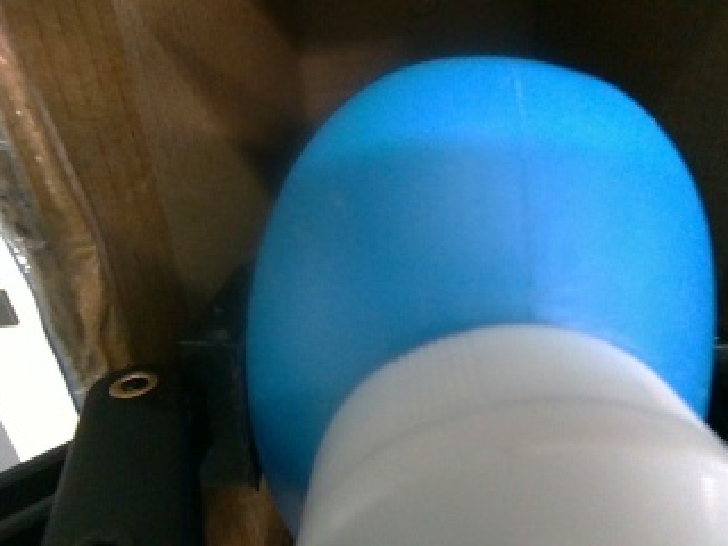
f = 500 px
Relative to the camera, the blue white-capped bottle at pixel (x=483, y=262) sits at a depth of 2.6 in.
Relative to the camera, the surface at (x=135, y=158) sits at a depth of 2.6 in.
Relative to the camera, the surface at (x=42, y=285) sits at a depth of 2.0 in.
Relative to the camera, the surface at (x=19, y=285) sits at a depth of 10.0 in.
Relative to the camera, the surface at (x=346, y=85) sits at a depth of 7.9 in.
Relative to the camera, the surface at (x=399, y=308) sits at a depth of 2.7 in.
